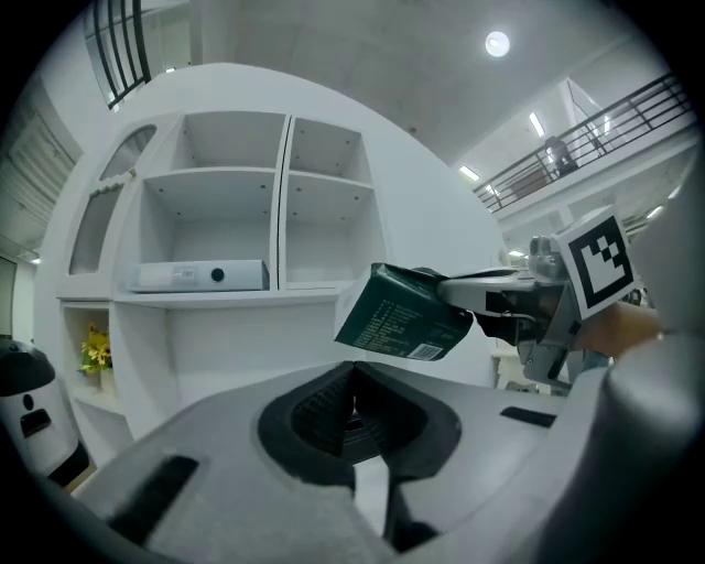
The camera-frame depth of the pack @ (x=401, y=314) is 16 cm.
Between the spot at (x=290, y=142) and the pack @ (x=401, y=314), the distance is 56 cm.
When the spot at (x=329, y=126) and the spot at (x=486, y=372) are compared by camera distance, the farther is the spot at (x=486, y=372).
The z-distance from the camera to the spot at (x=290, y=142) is 40 cm.
